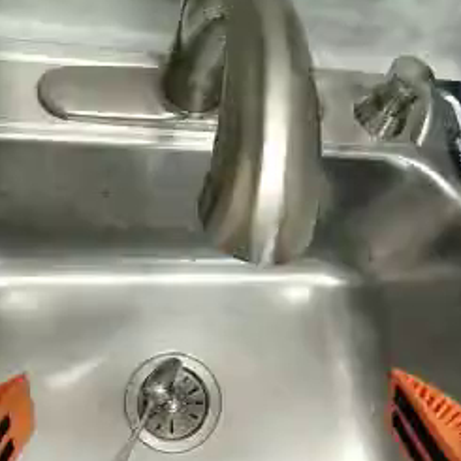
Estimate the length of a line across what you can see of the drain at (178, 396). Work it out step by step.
Actual size ≈ 10.8 cm
Edges: (139, 436), (206, 369)
Apparent size = √((206 − 139)² + (436 − 369)²) = 95 px
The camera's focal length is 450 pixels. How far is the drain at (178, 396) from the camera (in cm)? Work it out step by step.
Distance from the camera = focal length × actual size ÷ apparent size = 450 × 10.8 ÷ 95 = 51.2 cm
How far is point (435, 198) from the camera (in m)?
0.446
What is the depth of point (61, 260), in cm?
52.9
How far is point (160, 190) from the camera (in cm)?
45.0
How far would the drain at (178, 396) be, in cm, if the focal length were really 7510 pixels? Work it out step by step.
Distance from the camera = focal length × actual size ÷ apparent size = 7510 × 10.8 ÷ 95 = 853.8 cm
